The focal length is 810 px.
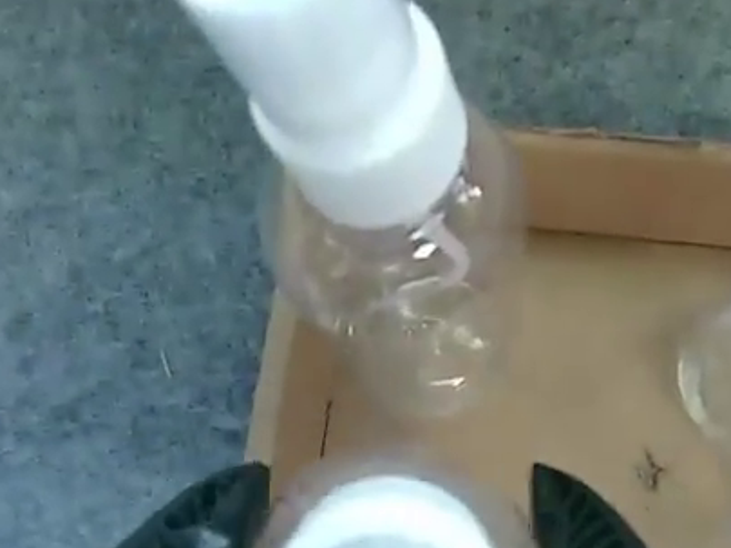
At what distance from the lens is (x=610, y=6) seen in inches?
8.80

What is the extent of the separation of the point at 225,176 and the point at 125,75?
0.04 metres

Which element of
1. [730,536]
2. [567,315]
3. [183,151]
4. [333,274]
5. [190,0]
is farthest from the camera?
[183,151]

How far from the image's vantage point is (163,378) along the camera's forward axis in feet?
0.68

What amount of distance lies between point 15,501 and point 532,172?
0.489 feet

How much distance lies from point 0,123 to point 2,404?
0.08 m

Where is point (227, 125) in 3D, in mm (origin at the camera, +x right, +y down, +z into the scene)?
(-38, -40, 228)

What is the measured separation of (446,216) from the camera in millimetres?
109

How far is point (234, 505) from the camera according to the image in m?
0.10

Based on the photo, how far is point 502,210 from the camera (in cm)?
12.0

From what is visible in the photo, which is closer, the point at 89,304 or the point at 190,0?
the point at 190,0

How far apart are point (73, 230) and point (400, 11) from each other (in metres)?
0.17

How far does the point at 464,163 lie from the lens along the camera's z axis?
106 mm

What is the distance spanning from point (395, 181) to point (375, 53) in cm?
1.8

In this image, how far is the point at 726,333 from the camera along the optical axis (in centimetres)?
19.0

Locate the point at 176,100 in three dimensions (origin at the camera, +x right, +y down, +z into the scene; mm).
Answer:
(-53, -48, 233)

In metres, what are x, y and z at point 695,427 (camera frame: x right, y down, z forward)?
(0.076, 0.036, 0.186)

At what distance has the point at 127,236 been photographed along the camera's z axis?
22.2 cm

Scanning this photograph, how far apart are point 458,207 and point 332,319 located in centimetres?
3.2

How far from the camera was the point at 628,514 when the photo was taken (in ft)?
0.60

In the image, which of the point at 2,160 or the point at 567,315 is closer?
the point at 567,315

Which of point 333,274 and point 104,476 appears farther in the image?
point 104,476

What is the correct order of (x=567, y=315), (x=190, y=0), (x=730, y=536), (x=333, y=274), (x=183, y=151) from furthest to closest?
1. (x=183, y=151)
2. (x=567, y=315)
3. (x=730, y=536)
4. (x=333, y=274)
5. (x=190, y=0)
